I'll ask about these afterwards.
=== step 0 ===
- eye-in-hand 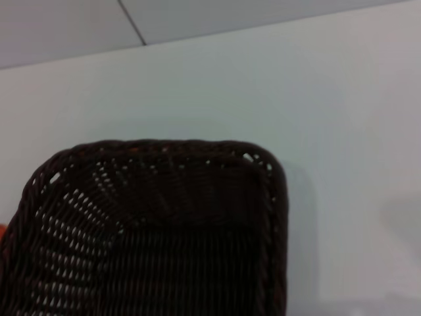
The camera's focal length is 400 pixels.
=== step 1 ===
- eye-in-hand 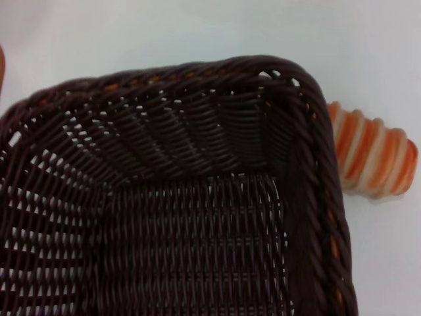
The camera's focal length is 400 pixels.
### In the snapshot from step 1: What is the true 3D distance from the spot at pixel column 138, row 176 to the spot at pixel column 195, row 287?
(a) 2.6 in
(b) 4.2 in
b

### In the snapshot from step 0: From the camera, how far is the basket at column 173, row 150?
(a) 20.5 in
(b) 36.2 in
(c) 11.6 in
c

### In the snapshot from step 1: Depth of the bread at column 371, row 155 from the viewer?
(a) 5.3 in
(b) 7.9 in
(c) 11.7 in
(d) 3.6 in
c

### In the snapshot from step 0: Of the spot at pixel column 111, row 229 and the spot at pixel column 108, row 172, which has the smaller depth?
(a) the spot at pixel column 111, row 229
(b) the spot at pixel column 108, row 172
b

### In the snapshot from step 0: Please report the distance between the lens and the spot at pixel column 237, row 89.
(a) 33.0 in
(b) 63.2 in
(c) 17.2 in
c

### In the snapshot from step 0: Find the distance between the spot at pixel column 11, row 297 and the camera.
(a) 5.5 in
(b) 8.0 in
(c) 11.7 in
c

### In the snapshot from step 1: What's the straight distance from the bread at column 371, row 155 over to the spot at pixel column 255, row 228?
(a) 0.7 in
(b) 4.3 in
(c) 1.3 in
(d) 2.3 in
b

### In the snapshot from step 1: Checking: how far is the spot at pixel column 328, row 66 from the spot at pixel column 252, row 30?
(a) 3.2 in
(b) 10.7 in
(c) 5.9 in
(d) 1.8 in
a

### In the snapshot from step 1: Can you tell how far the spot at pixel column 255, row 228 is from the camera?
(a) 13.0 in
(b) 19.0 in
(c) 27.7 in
a

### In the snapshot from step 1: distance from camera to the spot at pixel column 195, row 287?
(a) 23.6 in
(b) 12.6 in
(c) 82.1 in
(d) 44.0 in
b

